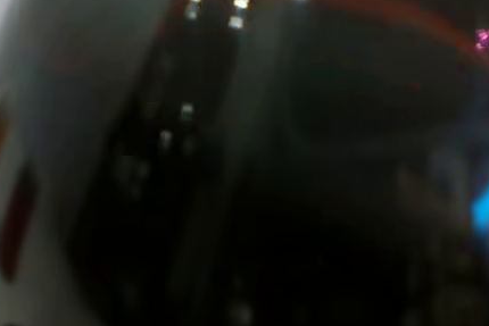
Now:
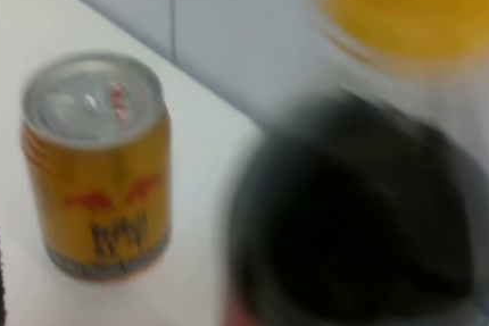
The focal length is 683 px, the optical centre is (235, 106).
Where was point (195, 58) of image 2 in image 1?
out of view
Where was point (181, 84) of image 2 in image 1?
out of view
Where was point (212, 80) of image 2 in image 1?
out of view
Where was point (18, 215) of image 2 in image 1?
out of view
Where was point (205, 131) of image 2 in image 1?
out of view
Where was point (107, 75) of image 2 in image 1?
out of view
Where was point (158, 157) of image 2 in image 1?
out of view
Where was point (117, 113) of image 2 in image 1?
out of view
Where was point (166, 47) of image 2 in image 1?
out of view
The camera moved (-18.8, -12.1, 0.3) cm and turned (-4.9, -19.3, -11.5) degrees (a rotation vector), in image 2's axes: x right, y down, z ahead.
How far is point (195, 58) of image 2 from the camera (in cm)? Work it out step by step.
Match in image 1: out of view, so can't triangulate
Depth ~ 44.6 cm
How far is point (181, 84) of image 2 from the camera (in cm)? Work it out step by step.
Match in image 1: out of view, so can't triangulate
Depth ~ 45.4 cm
